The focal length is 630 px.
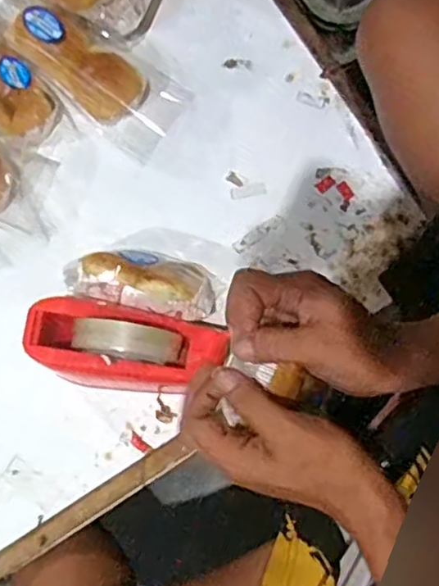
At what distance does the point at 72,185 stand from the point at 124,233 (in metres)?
0.077

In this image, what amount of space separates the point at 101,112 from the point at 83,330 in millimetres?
251

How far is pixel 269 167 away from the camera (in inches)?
26.60

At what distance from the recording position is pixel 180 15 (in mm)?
712

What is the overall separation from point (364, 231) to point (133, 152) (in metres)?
0.258

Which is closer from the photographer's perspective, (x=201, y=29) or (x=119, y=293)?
(x=119, y=293)

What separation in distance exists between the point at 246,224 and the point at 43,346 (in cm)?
24.3

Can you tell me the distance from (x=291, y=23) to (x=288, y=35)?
1.6cm

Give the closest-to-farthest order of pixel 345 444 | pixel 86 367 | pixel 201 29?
pixel 345 444
pixel 86 367
pixel 201 29

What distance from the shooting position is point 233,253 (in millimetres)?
660

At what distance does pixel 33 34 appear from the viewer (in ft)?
2.125

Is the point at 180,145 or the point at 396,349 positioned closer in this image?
the point at 396,349

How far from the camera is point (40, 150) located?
68.7cm

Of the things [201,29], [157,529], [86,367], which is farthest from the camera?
[201,29]

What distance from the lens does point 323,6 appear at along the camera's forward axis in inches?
28.71

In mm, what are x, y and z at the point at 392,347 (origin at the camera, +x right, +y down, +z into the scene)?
(112, 35, 397)

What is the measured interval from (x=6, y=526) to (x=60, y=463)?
7.8cm

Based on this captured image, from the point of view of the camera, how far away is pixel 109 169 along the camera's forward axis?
682mm

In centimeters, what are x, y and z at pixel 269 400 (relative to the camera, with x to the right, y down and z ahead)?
(3.1, 6.6, 38.1)

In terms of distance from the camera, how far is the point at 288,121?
2.246 feet

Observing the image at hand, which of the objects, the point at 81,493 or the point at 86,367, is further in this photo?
the point at 81,493

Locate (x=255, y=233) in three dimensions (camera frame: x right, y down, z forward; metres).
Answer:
(0.040, -0.061, 0.664)

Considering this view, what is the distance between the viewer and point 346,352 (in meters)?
0.389
